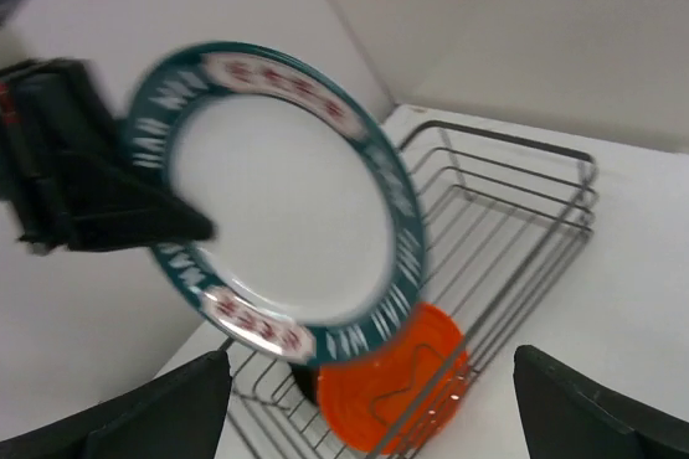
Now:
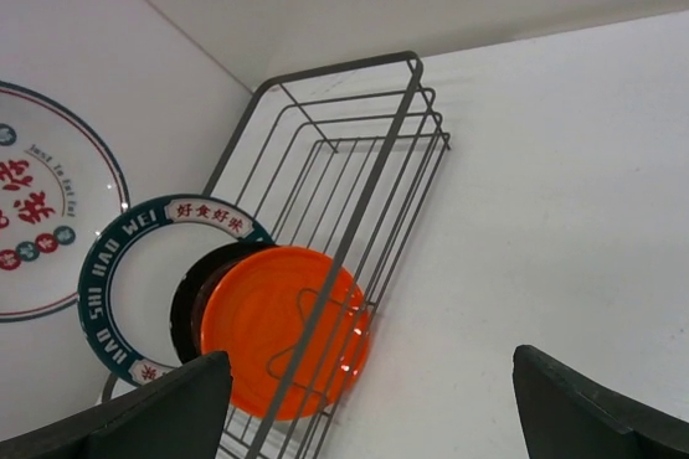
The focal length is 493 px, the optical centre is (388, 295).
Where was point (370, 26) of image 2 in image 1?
[543, 94]
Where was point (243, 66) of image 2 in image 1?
[401, 82]
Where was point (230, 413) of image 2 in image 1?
[310, 416]
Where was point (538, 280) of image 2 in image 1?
hidden
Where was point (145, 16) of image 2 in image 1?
[329, 16]
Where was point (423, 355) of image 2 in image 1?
[513, 437]
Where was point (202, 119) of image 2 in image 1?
hidden
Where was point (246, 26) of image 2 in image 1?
[420, 52]
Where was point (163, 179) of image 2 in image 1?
hidden
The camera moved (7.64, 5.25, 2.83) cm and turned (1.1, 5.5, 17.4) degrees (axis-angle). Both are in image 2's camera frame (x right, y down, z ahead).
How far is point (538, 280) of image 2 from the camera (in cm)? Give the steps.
Same point in image 1: hidden, so can't triangulate
Depth by eye ≈ 39.7 cm
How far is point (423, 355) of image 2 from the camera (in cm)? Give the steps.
Same point in image 1: (513, 437)
Lens distortion: small
Without the rotation = (513, 437) rotated by (-1.1, -5.5, -17.4) degrees = (502, 408)
Shift in x = 502 - 423 = 79 px
Pixels from centre = 502 - 388 = 114 px
Depth = (focal length * move right - pixels from centre * move ahead) / shift = (493 * 7.64 - 114 * 2.83) / 79 = (3766.52 - 322.62) / 79 = 3443.9 / 79 = 43.6 cm
